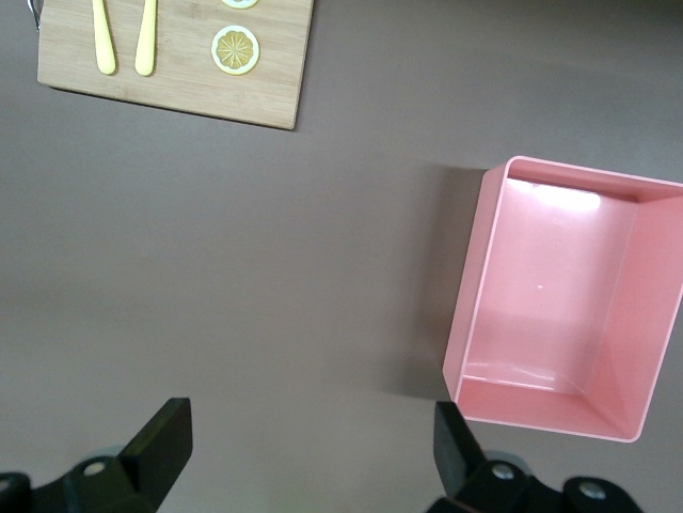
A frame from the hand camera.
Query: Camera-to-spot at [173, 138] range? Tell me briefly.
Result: About 21.7 in.
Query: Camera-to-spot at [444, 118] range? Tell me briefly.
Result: About 21.7 in.
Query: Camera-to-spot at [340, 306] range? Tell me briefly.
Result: About 23.3 in.
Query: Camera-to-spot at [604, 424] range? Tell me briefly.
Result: About 21.6 in.
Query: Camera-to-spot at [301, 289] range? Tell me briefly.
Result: About 23.1 in.
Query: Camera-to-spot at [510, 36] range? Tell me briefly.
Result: About 21.0 in.
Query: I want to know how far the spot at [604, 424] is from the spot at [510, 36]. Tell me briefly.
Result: Estimated: 20.8 in.
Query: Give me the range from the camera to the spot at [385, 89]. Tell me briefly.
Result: I'd say 21.4 in.
